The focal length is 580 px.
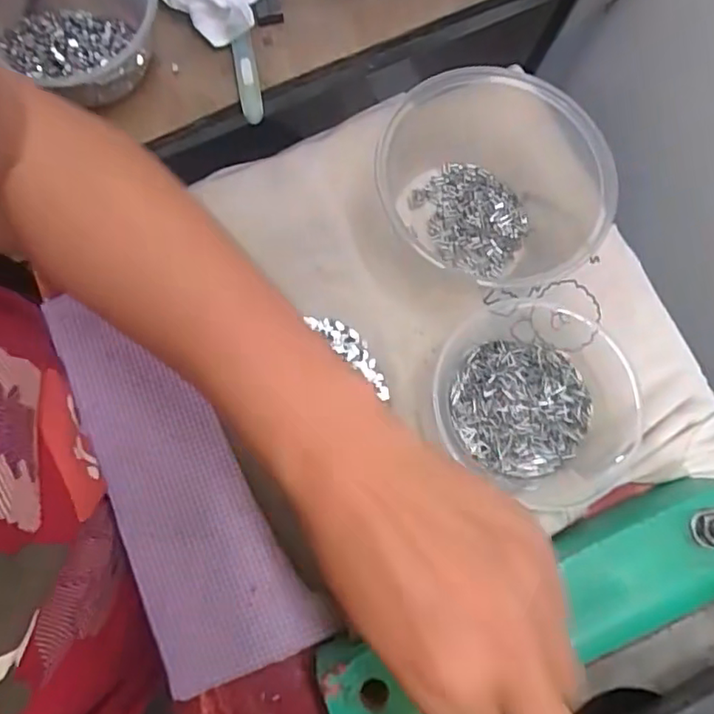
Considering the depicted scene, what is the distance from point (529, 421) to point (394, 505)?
201 millimetres

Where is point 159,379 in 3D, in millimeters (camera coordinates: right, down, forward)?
(-133, 15, 384)

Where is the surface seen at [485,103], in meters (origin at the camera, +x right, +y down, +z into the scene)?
(0.084, -0.167, 0.377)

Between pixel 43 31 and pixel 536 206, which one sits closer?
pixel 43 31

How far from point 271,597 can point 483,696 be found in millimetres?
219

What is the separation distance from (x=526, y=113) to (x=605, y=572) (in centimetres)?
28.3

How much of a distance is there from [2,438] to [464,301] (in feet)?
0.946

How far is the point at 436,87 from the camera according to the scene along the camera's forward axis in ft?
1.144

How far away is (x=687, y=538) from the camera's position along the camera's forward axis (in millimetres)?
341

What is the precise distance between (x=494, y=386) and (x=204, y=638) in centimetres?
23.8

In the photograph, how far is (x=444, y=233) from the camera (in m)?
0.418

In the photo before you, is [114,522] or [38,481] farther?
[114,522]

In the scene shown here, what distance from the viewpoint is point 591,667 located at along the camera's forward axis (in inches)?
12.39

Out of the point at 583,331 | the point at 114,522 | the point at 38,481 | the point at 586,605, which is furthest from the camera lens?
the point at 583,331

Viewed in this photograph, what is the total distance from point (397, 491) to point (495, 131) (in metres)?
0.291

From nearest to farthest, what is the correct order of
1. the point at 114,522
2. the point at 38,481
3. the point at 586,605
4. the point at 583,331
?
the point at 38,481 → the point at 586,605 → the point at 114,522 → the point at 583,331

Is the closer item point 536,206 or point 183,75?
point 183,75

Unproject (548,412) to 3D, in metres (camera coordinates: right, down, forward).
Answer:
(0.122, 0.034, 0.380)

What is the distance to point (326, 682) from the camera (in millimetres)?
316

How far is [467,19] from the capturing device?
0.428m

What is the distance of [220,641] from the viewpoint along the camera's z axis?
1.183ft

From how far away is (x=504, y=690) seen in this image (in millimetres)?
173

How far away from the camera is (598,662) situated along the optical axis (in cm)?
31.6
